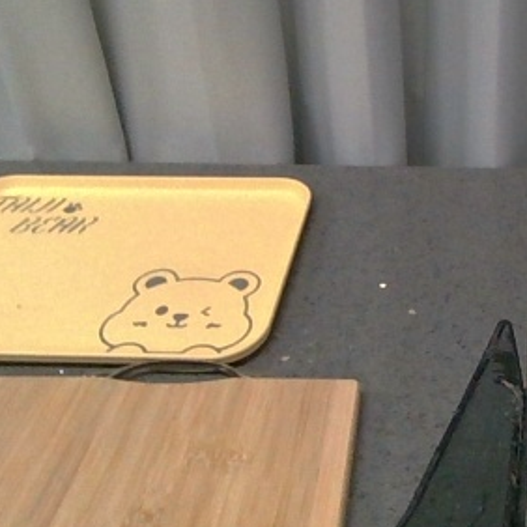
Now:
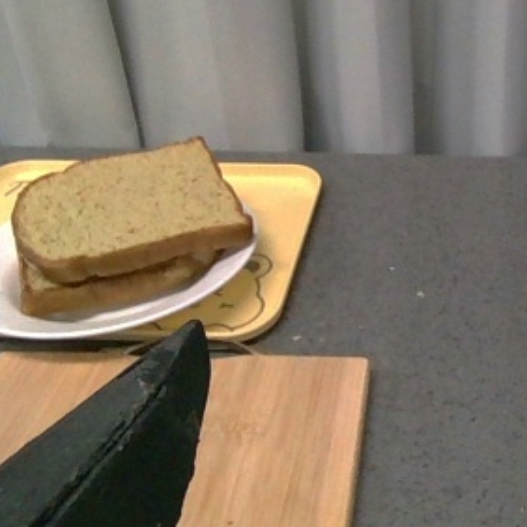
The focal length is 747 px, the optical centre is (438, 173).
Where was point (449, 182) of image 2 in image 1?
[441, 194]
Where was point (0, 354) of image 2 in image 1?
out of view
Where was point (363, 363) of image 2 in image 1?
[353, 385]
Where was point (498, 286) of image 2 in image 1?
[491, 303]
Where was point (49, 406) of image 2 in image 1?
[30, 433]
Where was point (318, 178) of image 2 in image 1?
[307, 191]
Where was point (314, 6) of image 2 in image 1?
[303, 16]
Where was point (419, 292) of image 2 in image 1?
[411, 309]
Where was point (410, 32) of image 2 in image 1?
[400, 42]
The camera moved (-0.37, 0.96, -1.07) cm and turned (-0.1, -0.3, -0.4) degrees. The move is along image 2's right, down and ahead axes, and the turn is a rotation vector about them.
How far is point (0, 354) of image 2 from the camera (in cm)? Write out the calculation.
Match in image 1: out of view, so can't triangulate
Depth ≈ 48.1 cm
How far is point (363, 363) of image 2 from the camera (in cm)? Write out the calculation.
Match in image 1: (353, 385)
Lens distortion: small
With the camera's turn undone = (353, 385) rotated by (0.1, 0.3, 0.4) degrees = (356, 383)
Parallax in y = 383 - 363 = 20 px
Pixels from centre = 383 - 173 = 210 px
Depth = (focal length * move down - pixels from centre * move ahead) / parallax = (747 * 0.96 - 210 * (-1.07)) / 20 = (717.12 - (-224.7)) / 20 = 941.82 / 20 = 47.1 cm
